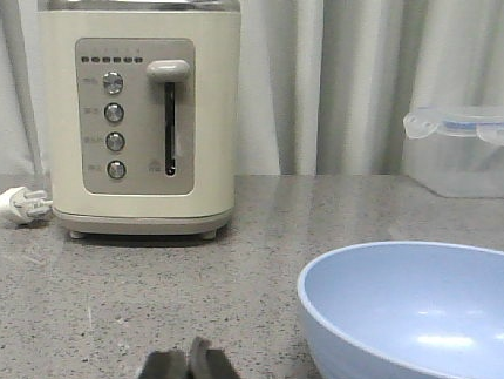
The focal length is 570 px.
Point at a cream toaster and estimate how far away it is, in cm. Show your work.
Position in the image: (140, 117)
Edges: (48, 119), (235, 119)
Apparent span = 235 - 48 = 187 px
Real span ≈ 13.9 cm
Depth = focal length · real span / apparent span = 570 · 13.9 / 187 = 42.4 cm
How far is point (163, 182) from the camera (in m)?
0.431
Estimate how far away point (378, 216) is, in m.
0.536
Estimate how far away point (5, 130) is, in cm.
67.4
